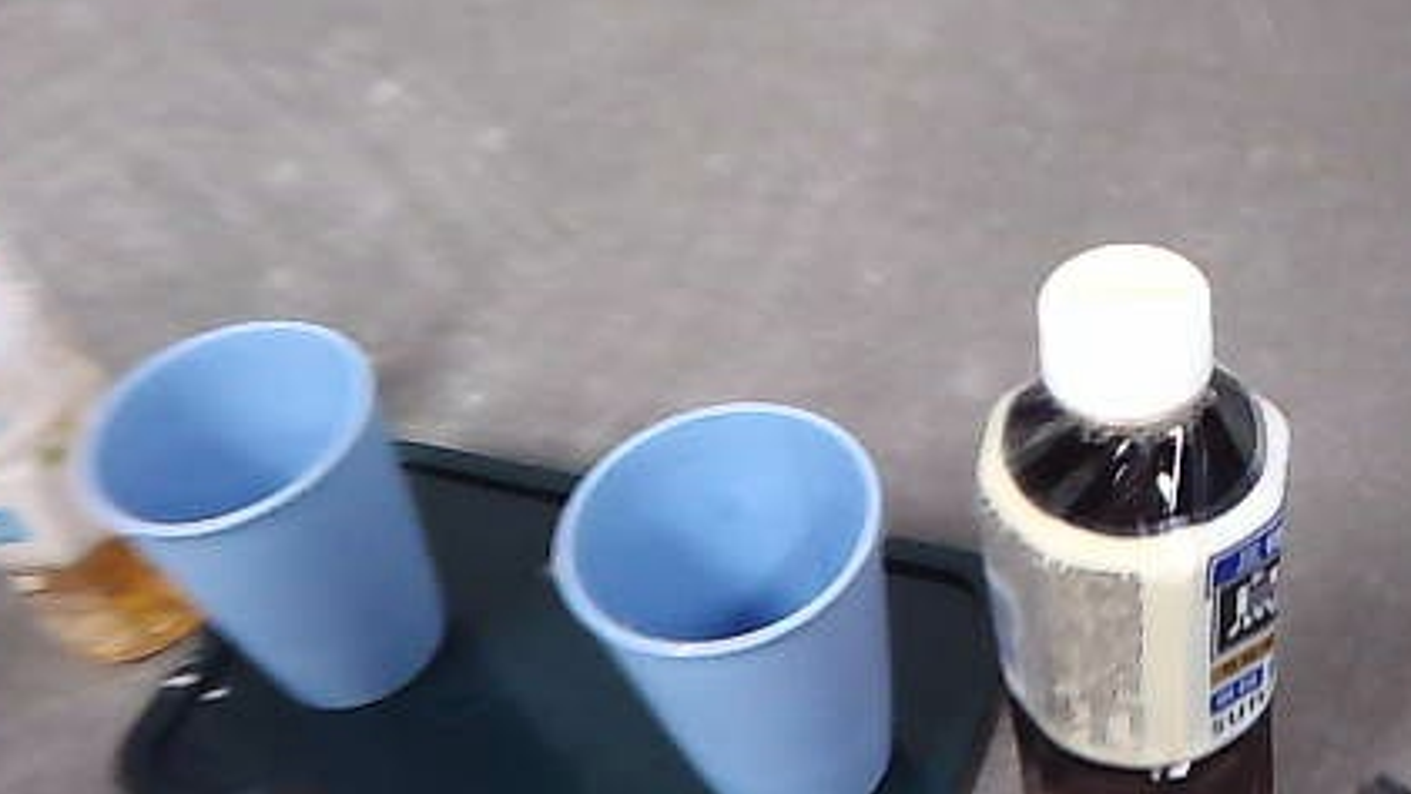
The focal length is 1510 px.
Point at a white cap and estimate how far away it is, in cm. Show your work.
Location: (1121, 309)
Edges: (1126, 246), (1126, 423)
Size in pixels = 423 − 246 = 177 px
Real size ≈ 3.2 cm
Depth = focal length × real size ÷ size in pixels = 1510 × 3.2 ÷ 177 = 27.3 cm
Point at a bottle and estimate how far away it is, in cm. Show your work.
Location: (1134, 467)
Edges: (990, 593), (1275, 606)
Size in pixels = √((1275 − 990)² + (606 − 593)²) = 285 px
Real size ≈ 5.6 cm
Depth = focal length × real size ÷ size in pixels = 1510 × 5.6 ÷ 285 = 29.7 cm
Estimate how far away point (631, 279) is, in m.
0.612
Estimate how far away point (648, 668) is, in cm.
36.3
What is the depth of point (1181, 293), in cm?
26.4
